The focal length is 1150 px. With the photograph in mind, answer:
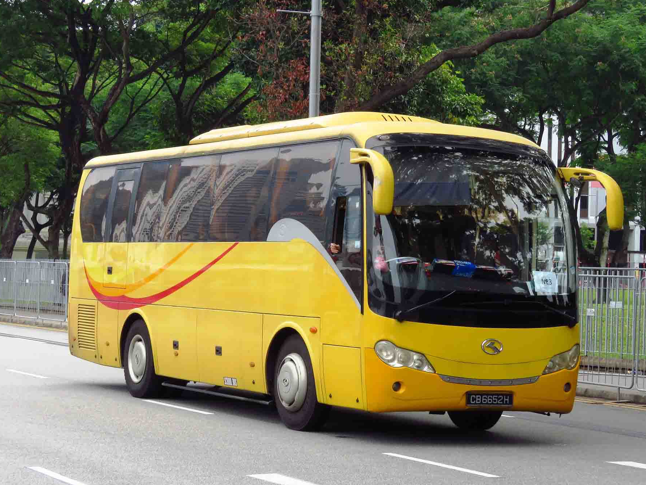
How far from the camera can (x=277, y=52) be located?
918 inches

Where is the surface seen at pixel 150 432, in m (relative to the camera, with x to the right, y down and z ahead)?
(-1.67, 1.84, 11.13)

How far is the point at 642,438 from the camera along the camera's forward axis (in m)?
11.8

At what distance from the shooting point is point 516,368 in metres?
10.9

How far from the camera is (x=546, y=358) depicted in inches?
437

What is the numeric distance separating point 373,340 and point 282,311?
5.44 feet

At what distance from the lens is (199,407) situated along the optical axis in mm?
13845

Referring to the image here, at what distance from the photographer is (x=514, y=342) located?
10.9 m

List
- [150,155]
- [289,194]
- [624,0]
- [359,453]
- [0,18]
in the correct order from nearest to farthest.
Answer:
[359,453] < [289,194] < [150,155] < [0,18] < [624,0]

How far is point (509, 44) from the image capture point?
4068 centimetres

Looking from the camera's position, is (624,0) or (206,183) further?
(624,0)

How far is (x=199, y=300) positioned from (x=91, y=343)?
321cm

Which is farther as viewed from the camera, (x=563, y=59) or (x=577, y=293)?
(x=563, y=59)

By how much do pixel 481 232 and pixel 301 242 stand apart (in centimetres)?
193

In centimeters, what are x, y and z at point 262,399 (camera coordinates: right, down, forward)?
(-79, 204, 1487)

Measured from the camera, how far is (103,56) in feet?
120

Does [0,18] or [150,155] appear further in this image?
[0,18]

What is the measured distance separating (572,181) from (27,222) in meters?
41.3

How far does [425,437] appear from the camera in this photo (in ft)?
37.6

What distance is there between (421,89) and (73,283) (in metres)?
14.0

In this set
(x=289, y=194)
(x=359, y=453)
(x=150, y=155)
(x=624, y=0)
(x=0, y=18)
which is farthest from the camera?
(x=624, y=0)

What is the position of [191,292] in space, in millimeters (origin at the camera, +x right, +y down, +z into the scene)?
(-1575, 595, 13756)

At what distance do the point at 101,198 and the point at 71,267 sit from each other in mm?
1497
